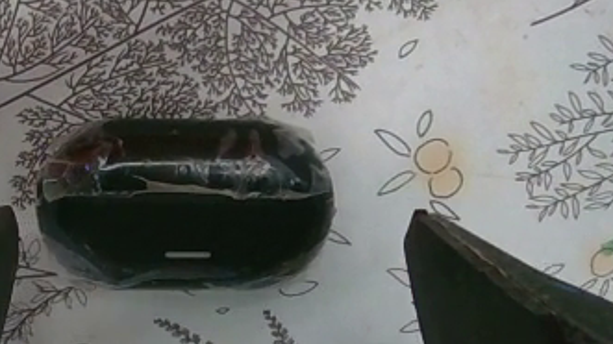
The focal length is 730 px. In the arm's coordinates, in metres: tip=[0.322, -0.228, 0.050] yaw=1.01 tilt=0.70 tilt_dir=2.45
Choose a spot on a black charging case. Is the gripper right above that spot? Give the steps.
Black charging case: at (186, 206)
Going straight down, the gripper lands at: (209, 218)
Error right in the picture ≈ -0.004 m
Error up in the picture ≈ 0.003 m
Picture right, in the arm's axes = (cos(yaw), sin(yaw)) = (cos(1.01), sin(1.01)) = (0.532, 0.847)
Picture up, in the arm's axes = (-sin(yaw), cos(yaw)) = (-0.847, 0.532)
Move = error right × picture right + error up × picture up = -0.004 × (0.532, 0.847) + 0.003 × (-0.847, 0.532) = (-0.005, -0.002) m
Target = tip + move = (0.322, -0.228) + (-0.005, -0.002) = (0.317, -0.230) m
Length of the move = √((-0.005)² + (-0.002)²) = 0.005 m
Lined up (within 0.02 m)? 0.005 < 0.02, so yes
